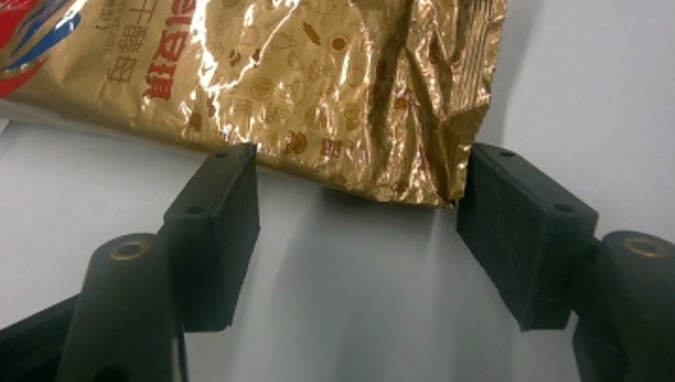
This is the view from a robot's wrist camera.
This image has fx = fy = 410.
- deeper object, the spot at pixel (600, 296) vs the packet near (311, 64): packet near (311, 64)
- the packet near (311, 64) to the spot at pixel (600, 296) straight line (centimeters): 8.4
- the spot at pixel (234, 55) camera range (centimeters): 11.5
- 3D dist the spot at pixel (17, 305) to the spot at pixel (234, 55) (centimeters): 10.6
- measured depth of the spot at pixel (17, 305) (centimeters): 12.9
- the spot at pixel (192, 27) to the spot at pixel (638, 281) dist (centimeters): 12.3
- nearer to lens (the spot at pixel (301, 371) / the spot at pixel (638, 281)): spot at pixel (638, 281)
